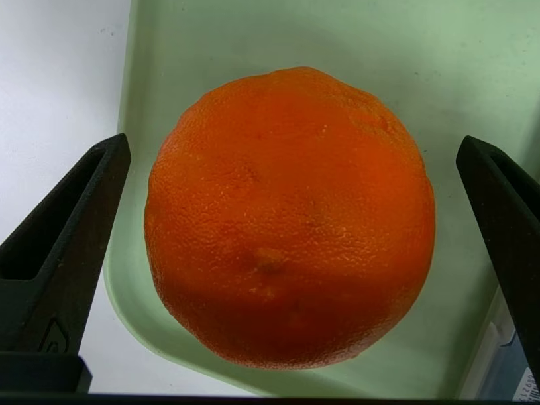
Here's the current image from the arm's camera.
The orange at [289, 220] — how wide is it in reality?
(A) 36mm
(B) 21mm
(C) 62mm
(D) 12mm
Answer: C
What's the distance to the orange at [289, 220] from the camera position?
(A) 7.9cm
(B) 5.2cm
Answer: A
